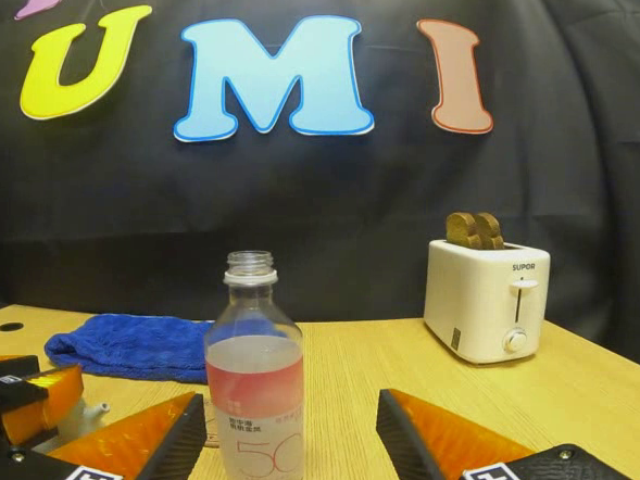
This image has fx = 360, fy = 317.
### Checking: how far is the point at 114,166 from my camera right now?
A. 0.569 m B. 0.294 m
A

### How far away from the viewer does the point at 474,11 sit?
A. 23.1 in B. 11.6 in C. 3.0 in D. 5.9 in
A

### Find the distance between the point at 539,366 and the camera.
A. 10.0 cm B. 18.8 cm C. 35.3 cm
C

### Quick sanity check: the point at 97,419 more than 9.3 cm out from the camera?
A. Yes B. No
A

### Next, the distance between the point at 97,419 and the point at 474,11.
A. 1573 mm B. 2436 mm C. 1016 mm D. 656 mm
C

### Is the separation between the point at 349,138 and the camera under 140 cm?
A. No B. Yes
B

